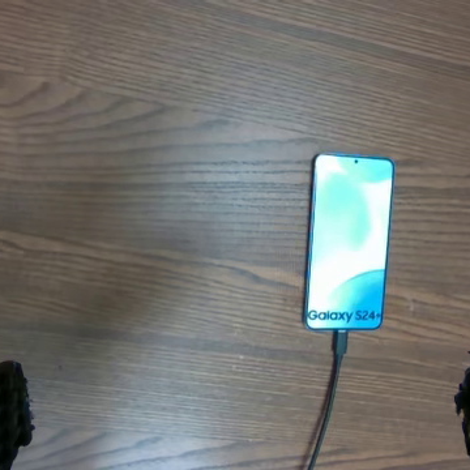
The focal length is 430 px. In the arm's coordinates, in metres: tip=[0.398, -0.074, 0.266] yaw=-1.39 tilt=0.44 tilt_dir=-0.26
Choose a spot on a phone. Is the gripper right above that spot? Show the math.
Phone: pixel (350, 244)
Where the gripper would land: (169, 254)
Offset right in the image ~ 0.160 m
Offset up in the image ~ 0.008 m
Image right, in the arm's axes = (cos(yaw), sin(yaw)) = (cos(-1.39), sin(-1.39)) = (0.180, -0.984)
Image up, in the arm's axes = (-sin(yaw), cos(yaw)) = (0.984, 0.180)
Move = offset right * image right + offset up * image up = 0.160 * (0.180, -0.984) + 0.008 * (0.984, 0.180) = (0.037, -0.156) m
New position = tip + move = (0.398, -0.074) + (0.037, -0.156) = (0.435, -0.230) m
Distance to move = sqrt(0.037**2 + (-0.156)**2) = 0.160 m
Lined up (within 0.02 m)? 0.160 >= 0.02, so no
